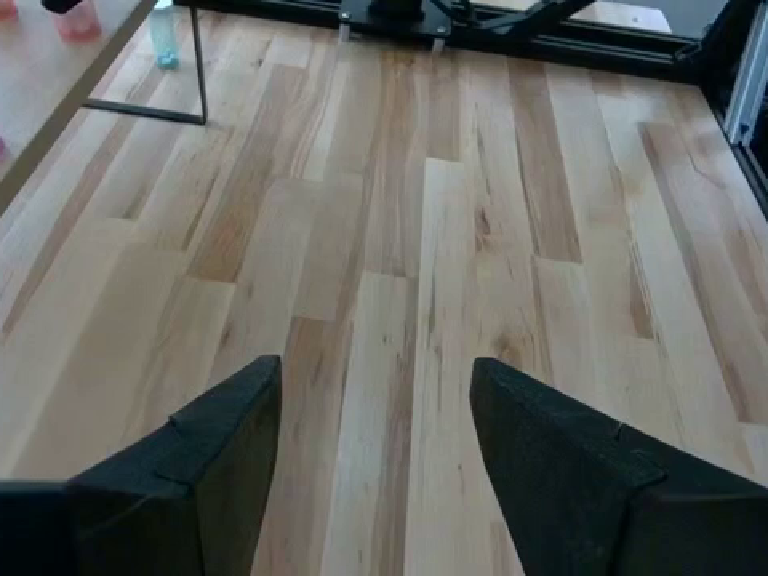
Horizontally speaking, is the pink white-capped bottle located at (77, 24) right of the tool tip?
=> No
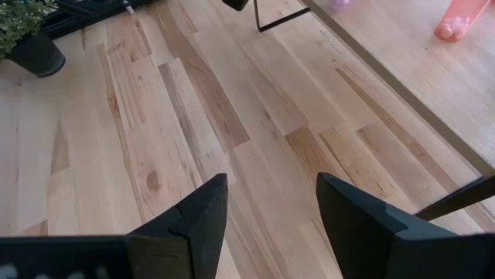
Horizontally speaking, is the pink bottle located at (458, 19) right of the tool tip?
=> Yes
